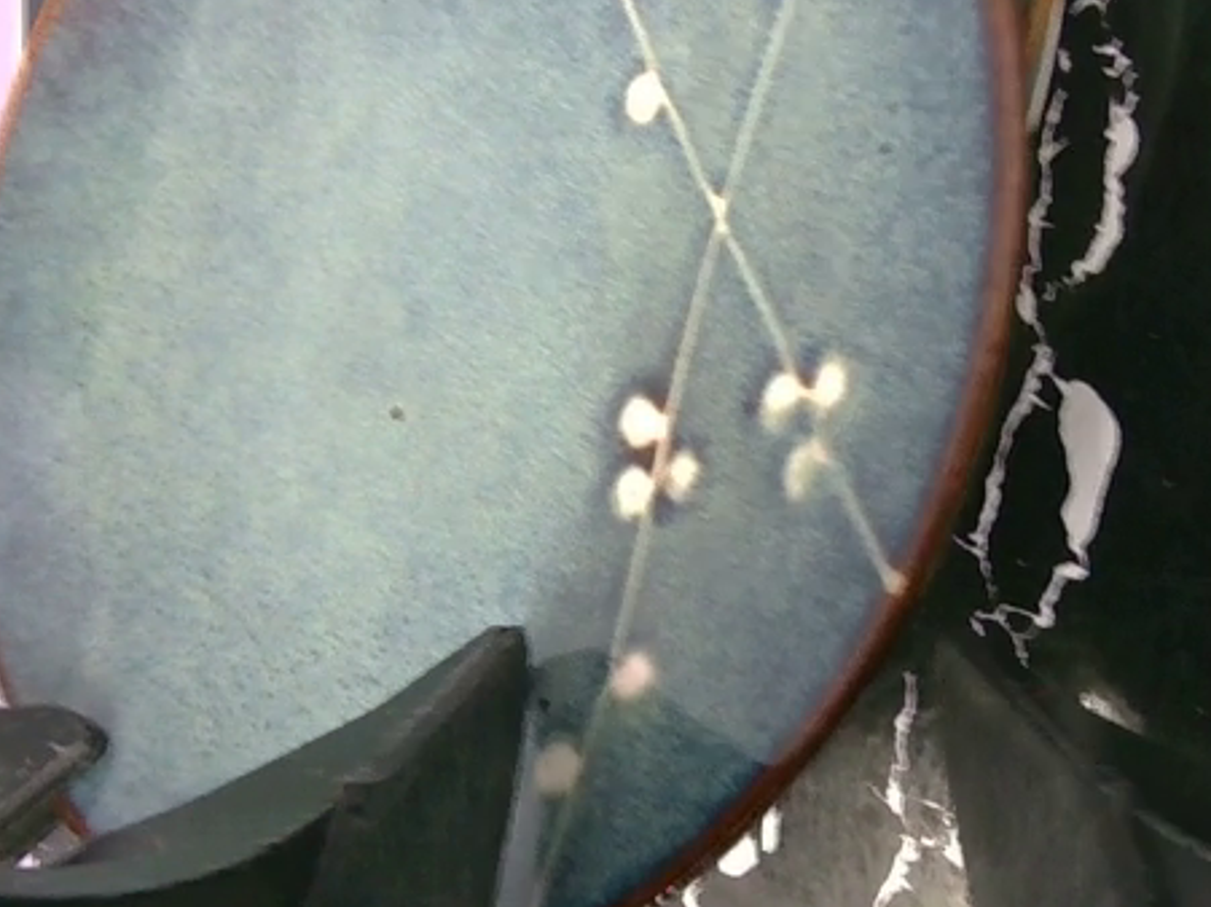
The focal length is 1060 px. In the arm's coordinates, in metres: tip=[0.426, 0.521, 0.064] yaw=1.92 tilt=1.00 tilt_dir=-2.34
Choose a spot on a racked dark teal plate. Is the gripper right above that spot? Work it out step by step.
Racked dark teal plate: at (490, 245)
Spot straight below the gripper: (728, 655)
Gap right in the picture ≈ -0.038 m
Gap up in the picture ≈ 0.062 m
Picture right, in the arm's axes = (cos(yaw), sin(yaw)) = (cos(1.92), sin(1.92)) = (-0.342, 0.940)
Picture up, in the arm's axes = (-sin(yaw), cos(yaw)) = (-0.940, -0.342)
Move = gap right × picture right + gap up × picture up = -0.038 × (-0.342, 0.940) + 0.062 × (-0.940, -0.342) = (-0.045, -0.057) m
Target = tip + move = (0.426, 0.521) + (-0.045, -0.057) = (0.381, 0.464) m
Distance to move = √((-0.045)² + (-0.057)²) = 0.073 m
Lined up (within 0.02 m)? 0.073 ≥ 0.02, so no
